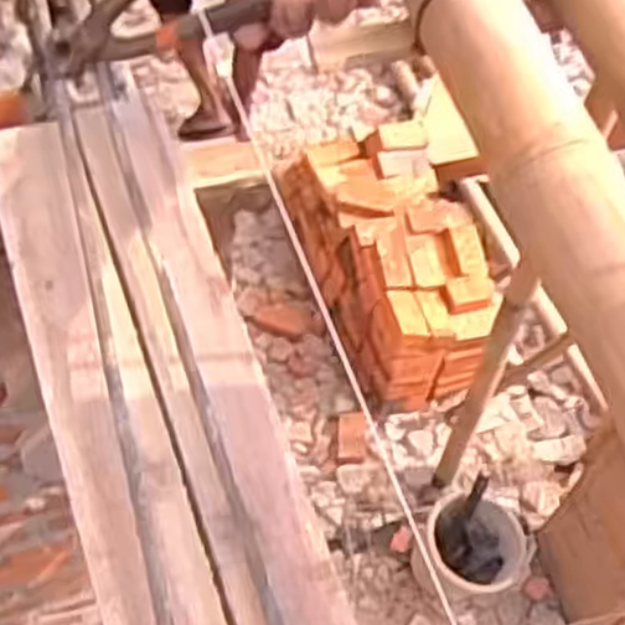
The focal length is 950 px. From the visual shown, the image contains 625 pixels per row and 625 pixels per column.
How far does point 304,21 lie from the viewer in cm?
53.2

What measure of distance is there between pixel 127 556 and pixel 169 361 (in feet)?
0.38

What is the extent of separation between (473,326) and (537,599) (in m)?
0.72

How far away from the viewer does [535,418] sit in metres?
2.75

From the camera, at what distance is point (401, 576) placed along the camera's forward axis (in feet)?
7.92

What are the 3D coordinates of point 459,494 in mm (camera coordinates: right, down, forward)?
(379, 473, 2453)

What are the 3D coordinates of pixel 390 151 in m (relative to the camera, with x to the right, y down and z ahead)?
(0.206, -0.426, 2.687)

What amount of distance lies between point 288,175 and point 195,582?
8.355ft

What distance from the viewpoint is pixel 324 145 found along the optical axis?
104.97 inches

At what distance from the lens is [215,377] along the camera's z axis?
0.52 meters

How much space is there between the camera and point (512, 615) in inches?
93.47

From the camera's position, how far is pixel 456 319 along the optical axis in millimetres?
2424

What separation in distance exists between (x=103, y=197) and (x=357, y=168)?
211.1 cm

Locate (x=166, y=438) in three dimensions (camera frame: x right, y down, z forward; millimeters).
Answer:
(-77, 67, 498)

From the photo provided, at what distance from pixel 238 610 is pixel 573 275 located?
0.778 feet

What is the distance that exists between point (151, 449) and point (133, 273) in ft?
0.40

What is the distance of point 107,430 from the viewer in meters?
0.50

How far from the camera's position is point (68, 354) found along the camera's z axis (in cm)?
52.1
